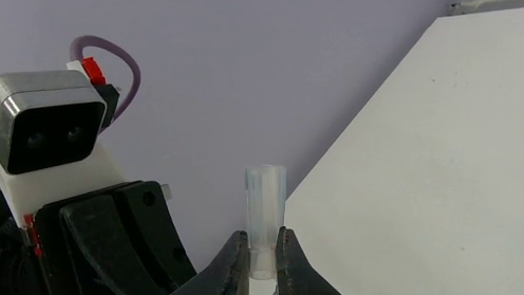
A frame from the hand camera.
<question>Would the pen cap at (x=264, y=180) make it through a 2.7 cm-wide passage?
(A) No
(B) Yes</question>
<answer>(B) Yes</answer>
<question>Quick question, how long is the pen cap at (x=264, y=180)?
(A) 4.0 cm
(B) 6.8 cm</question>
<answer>(A) 4.0 cm</answer>
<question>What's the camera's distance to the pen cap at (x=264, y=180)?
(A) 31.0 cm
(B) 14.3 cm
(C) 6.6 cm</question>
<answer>(B) 14.3 cm</answer>
